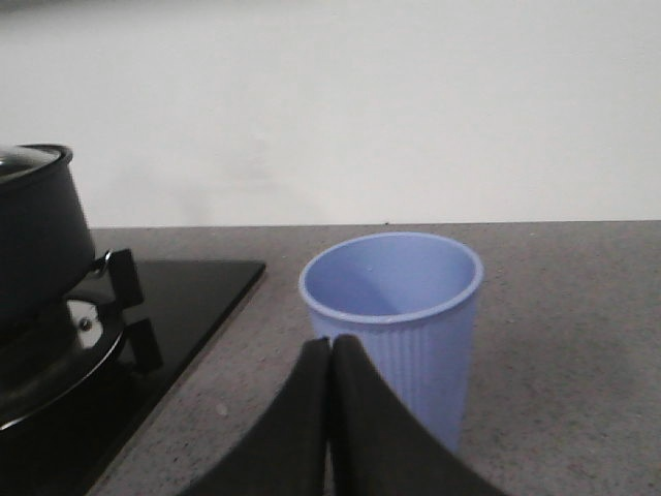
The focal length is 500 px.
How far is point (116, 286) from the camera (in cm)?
40.5
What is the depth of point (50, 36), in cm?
57.3
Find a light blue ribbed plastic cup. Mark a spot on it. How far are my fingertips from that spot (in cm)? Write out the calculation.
Where the fingertips would meet: at (337, 374), depth ≈ 11.7 cm
Light blue ribbed plastic cup: at (398, 289), depth ≈ 27.3 cm
Forward = object depth - fingertip depth = 27.3 - 11.7 = 15.6 cm
Right of the fingertips ≈ 3.4 cm
Down from the fingertips ≈ -0.3 cm
Total distance = √(forward² + right² + down²) = √(15.6² + 3.4² + (-0.3)²) = 16.0 cm
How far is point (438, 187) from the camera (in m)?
0.522
